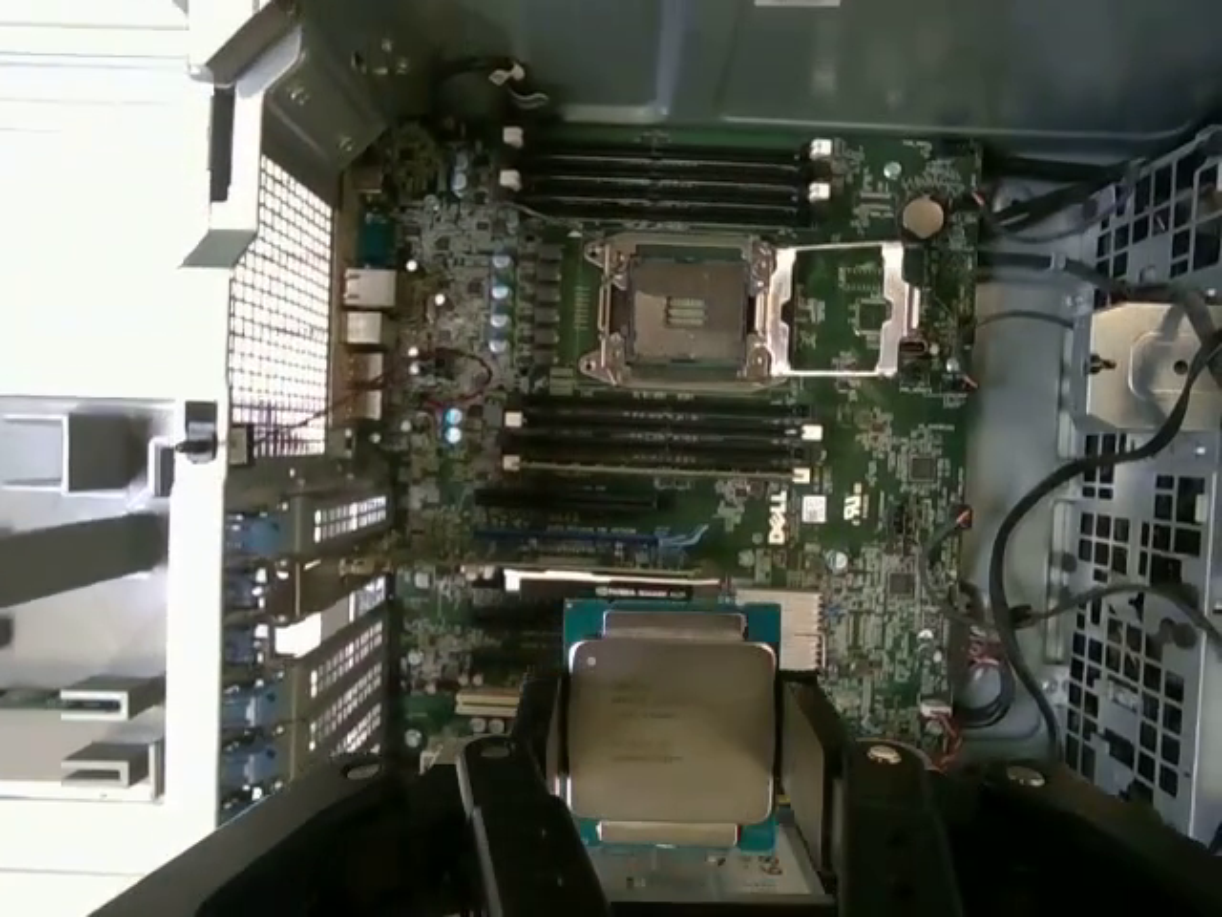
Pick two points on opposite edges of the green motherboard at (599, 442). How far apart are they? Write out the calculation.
Physical span ≈ 29.0 cm
Opposite edges: (384, 442), (965, 442)
Span in pixels = 965 - 384 = 581 px
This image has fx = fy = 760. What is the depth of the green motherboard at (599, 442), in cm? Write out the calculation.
Depth = focal length · physical span / span in pixels = 760 · 29.0 / 581 = 37.9 cm
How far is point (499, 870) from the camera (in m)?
0.083
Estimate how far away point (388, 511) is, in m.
0.369
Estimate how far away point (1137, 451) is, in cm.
31.1
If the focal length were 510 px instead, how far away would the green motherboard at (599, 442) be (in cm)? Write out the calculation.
Depth = focal length · physical span / span in pixels = 510 · 29.0 / 581 = 25.5 cm
